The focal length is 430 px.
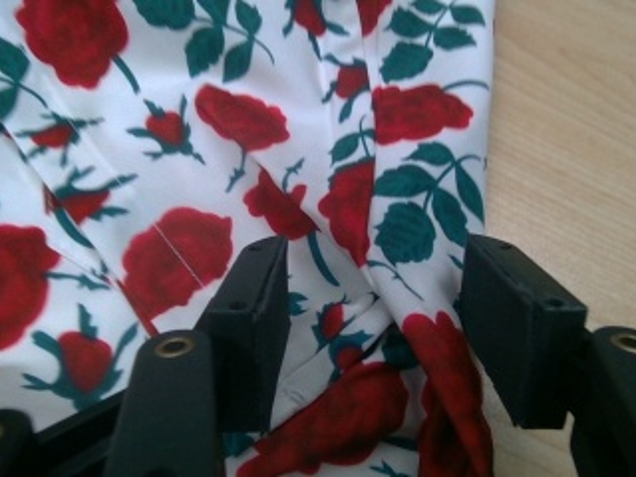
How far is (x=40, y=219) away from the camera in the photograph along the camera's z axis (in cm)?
11.1

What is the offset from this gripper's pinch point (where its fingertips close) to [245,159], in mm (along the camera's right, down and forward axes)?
(-34, -31, 12)

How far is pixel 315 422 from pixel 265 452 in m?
0.011

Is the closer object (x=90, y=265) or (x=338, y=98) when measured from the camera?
(x=90, y=265)

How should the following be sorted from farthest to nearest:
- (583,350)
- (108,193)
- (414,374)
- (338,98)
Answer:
(338,98) > (108,193) > (414,374) > (583,350)

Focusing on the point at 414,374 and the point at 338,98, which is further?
the point at 338,98

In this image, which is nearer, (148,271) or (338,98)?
(148,271)

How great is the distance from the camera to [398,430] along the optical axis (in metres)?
0.090

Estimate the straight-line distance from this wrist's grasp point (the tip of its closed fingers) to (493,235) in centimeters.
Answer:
4.3

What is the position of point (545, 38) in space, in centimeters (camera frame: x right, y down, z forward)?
(9.1, -8.0, 16.8)

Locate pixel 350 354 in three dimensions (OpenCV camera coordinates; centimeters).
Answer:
(0.7, 2.6, 9.6)

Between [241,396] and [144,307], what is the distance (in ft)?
0.138

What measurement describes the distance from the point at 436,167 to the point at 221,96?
7.1 centimetres

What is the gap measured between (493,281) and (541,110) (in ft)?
0.340

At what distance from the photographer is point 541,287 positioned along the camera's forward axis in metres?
0.070

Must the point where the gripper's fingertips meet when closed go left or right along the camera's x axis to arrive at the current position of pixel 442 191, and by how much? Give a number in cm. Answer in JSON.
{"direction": "right", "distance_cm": 1.9}

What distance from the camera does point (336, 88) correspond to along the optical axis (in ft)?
0.465

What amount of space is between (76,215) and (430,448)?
10.1 centimetres

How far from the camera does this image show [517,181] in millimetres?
138

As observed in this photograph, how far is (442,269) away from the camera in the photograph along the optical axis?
99 millimetres

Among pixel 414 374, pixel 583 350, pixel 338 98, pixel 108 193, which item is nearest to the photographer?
pixel 583 350

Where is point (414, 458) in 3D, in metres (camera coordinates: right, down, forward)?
(0.020, 0.045, 0.087)

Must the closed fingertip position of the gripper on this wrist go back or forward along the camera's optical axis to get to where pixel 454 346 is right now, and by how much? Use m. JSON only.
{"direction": "back", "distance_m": 0.022}

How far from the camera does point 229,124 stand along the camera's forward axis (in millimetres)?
130

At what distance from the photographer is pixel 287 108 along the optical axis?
136mm

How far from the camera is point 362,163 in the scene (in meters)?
0.122

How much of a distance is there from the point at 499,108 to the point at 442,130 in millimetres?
43
